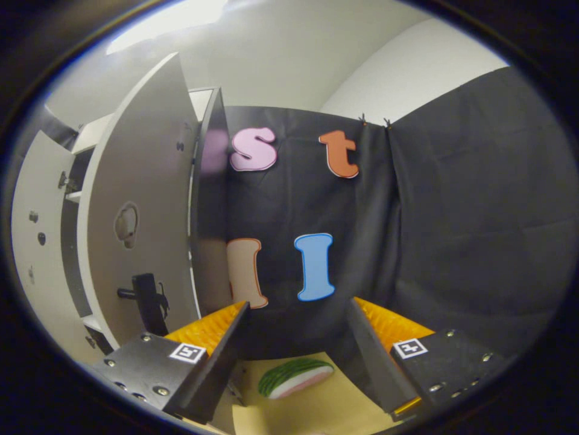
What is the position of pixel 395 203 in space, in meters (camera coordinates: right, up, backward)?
(0.510, 0.080, -0.828)

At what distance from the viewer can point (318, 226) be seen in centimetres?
75.0

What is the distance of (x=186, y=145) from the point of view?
0.314 meters

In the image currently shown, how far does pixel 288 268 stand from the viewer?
27.84 inches

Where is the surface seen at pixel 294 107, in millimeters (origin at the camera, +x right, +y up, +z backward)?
(43, 1533, -2024)

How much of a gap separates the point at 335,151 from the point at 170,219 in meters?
0.757

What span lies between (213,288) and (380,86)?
161.8cm

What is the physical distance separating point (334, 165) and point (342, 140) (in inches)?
6.94

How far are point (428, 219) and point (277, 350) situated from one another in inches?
35.89

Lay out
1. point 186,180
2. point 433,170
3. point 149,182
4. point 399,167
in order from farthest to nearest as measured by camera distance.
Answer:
point 399,167 → point 433,170 → point 186,180 → point 149,182

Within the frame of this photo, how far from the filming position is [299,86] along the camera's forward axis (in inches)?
64.42

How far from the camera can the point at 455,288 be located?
484mm

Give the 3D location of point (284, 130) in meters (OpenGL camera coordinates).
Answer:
(-0.026, 0.438, -0.786)

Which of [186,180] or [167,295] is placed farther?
[186,180]

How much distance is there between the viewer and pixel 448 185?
0.567 meters

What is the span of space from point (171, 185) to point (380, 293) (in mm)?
908

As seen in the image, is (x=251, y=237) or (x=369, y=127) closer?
(x=251, y=237)

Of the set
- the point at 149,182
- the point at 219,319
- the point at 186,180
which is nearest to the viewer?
the point at 219,319

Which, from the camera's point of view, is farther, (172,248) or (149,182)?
(172,248)

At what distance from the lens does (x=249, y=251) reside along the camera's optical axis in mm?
680

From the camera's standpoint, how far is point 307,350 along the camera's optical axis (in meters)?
0.679

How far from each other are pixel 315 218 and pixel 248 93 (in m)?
1.885

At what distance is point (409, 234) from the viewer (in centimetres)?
75.6
